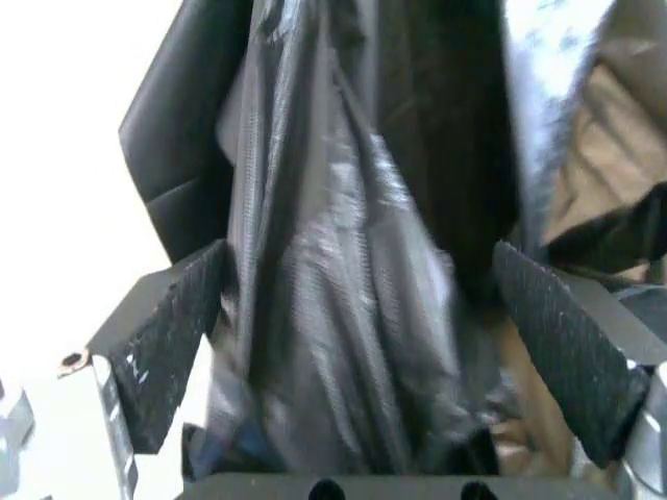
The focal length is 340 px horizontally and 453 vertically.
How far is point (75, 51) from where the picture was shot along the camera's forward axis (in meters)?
0.184

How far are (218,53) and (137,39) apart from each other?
58 mm

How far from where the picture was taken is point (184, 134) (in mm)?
183

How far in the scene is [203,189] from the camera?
19.6 cm

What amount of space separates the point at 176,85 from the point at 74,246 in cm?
12.8

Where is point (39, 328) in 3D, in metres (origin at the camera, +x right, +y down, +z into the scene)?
(-0.220, 0.044, 0.250)

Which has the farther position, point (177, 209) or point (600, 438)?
point (177, 209)

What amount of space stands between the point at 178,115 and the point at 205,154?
0.020 m

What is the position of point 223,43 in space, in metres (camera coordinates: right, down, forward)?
(-0.055, -0.079, 0.170)

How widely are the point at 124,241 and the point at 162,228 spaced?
67mm

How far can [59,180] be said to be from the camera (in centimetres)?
21.0

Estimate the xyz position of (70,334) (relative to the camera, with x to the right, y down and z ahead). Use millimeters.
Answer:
(-204, 49, 260)

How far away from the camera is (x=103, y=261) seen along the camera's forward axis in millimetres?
243

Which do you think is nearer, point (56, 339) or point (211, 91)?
point (211, 91)

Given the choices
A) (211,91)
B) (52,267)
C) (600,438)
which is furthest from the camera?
(52,267)

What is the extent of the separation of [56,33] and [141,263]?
0.119 meters

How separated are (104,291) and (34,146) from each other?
0.089 metres

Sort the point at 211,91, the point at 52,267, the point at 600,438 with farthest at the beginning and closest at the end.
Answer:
the point at 52,267 > the point at 211,91 > the point at 600,438

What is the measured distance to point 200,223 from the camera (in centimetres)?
20.1

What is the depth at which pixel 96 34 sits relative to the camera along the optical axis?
184 millimetres

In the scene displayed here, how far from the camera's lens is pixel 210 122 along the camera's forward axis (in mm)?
183

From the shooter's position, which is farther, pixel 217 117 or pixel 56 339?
pixel 56 339

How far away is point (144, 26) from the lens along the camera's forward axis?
189mm
